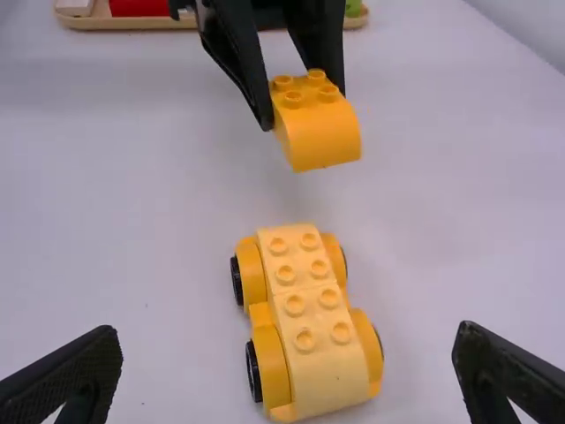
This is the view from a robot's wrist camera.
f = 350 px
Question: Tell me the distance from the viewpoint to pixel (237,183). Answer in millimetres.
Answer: Around 254mm.

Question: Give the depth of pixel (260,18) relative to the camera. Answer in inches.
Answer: Around 7.9in.

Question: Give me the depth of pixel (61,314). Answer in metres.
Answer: Around 0.182m.

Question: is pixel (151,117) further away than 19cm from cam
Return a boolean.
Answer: True

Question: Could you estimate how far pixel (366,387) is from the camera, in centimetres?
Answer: Around 14.4cm.

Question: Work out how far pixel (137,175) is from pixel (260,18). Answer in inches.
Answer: Around 5.4in.

